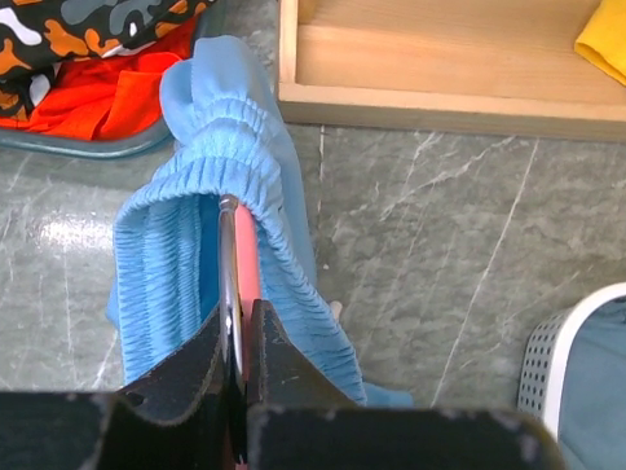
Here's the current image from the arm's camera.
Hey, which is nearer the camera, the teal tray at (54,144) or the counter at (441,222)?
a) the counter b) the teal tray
b) the teal tray
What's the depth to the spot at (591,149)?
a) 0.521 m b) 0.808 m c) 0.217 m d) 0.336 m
a) 0.521 m
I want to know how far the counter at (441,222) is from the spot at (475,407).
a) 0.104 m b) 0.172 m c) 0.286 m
b) 0.172 m
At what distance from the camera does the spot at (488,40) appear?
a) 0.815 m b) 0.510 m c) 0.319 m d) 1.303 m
b) 0.510 m
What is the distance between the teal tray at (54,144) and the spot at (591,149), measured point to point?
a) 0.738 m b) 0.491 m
b) 0.491 m
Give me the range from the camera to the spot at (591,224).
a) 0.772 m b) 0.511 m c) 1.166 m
b) 0.511 m
